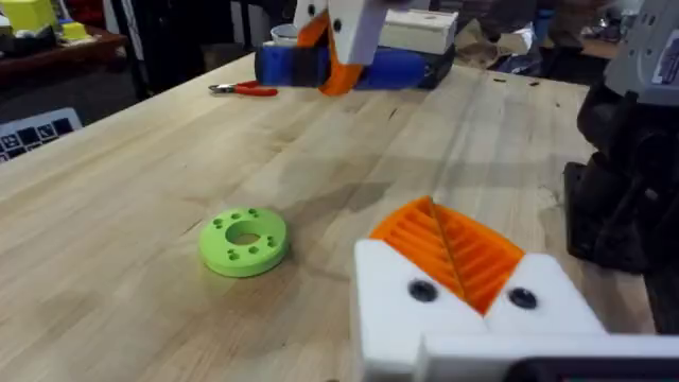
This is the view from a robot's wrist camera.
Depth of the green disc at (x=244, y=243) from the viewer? around 404 mm
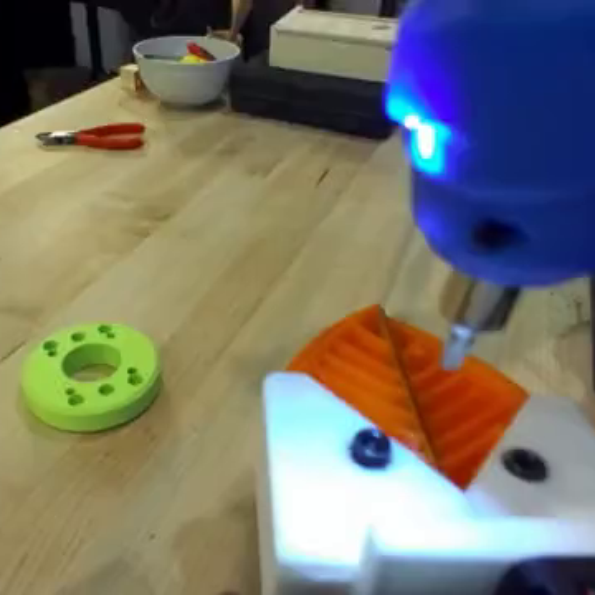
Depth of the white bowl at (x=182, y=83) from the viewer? around 816 mm
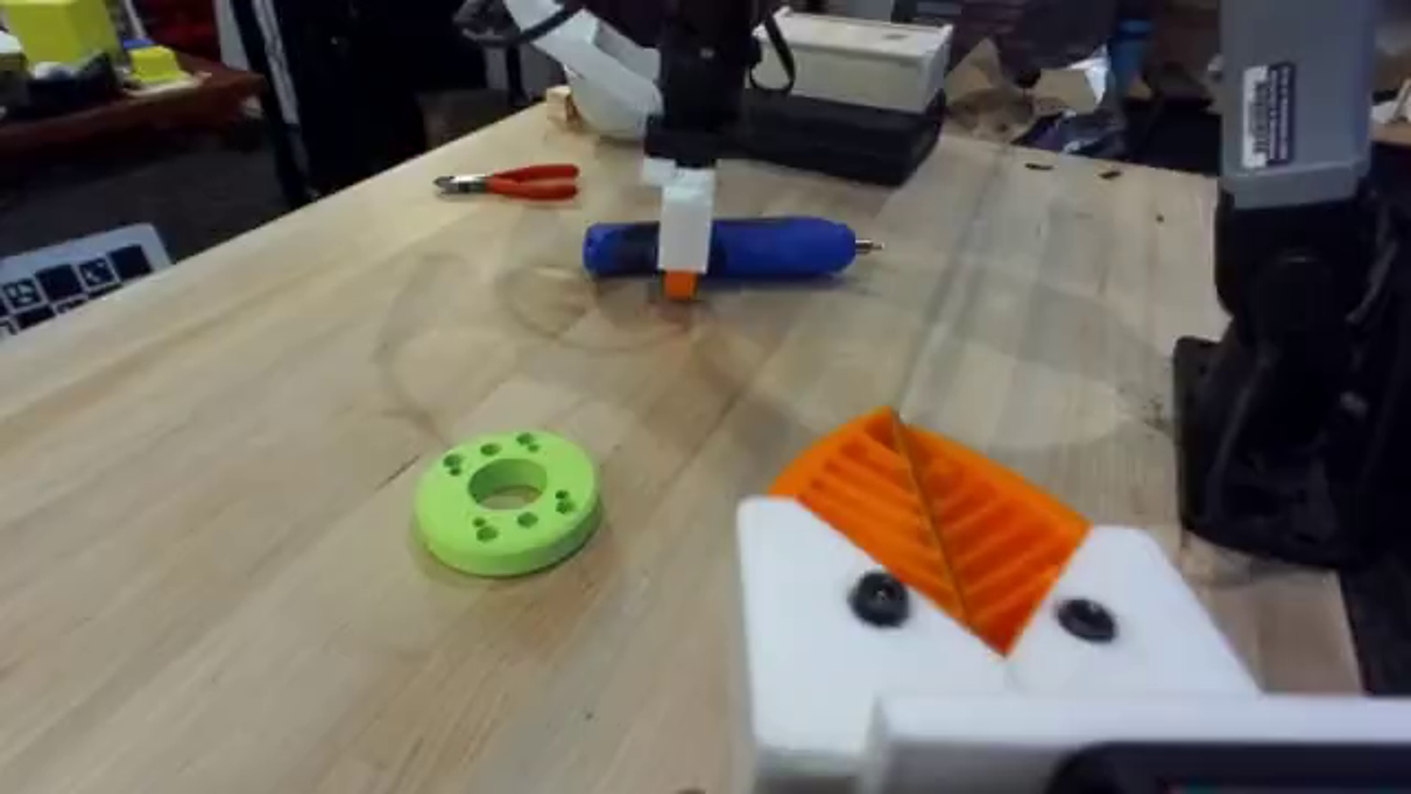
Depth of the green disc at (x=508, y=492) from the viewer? around 411 mm
